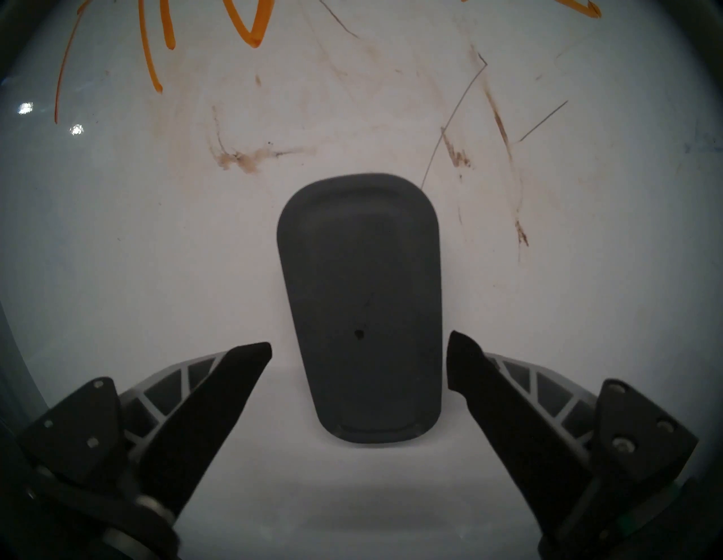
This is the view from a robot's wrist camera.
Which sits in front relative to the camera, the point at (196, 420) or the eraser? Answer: The point at (196, 420)
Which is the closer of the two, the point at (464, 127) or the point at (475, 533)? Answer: The point at (464, 127)
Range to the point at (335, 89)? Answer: Around 10 centimetres
